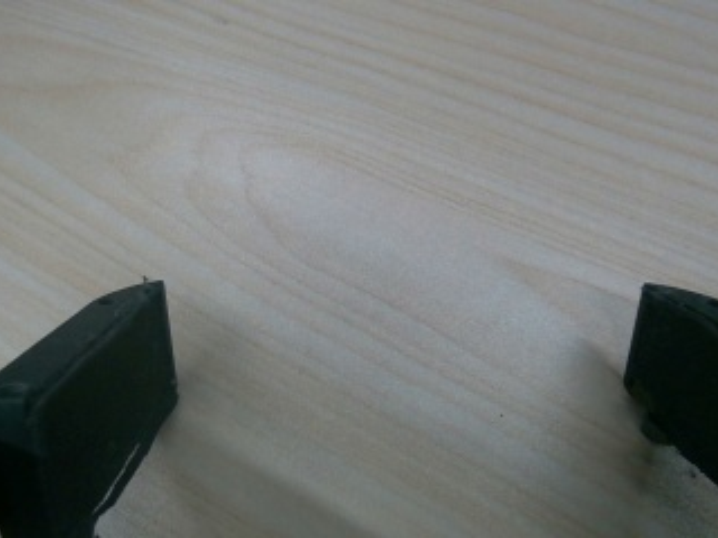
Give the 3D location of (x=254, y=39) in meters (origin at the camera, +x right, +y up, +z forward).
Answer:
(-0.031, 0.069, 0.145)

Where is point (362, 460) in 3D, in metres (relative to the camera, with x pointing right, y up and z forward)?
(0.001, -0.036, 0.091)

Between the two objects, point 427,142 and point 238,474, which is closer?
point 238,474

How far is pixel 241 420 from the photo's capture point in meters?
0.094

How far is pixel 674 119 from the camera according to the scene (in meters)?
0.131

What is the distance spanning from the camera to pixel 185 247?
112 mm

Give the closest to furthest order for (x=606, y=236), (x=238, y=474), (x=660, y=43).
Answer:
1. (x=238, y=474)
2. (x=606, y=236)
3. (x=660, y=43)

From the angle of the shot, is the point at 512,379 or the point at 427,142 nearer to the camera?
the point at 512,379

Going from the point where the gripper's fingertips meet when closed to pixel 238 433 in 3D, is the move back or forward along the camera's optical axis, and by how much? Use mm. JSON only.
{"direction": "back", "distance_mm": 20}

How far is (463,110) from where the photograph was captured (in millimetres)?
132

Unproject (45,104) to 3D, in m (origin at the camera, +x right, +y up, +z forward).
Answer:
(-0.087, 0.046, 0.133)

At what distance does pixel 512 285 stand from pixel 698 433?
0.044 meters

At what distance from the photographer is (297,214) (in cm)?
11.6

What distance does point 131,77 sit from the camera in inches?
5.41

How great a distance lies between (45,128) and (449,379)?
0.122 m

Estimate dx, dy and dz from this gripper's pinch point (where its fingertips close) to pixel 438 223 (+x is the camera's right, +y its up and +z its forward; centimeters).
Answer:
(1.1, 1.9, 0.3)

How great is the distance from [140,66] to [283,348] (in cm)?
9.7

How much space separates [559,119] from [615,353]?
0.212 ft

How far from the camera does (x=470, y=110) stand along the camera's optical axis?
0.132 meters

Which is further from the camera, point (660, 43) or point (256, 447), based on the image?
point (660, 43)

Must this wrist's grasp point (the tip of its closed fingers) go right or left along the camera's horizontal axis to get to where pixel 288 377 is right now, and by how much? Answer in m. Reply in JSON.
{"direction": "left", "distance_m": 0.022}

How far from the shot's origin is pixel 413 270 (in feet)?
0.359

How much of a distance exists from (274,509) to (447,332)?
4.8cm

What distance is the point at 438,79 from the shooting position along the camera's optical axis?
0.137 metres

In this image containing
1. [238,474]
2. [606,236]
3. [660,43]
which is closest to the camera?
[238,474]

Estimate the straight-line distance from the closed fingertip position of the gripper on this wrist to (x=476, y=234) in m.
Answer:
0.026
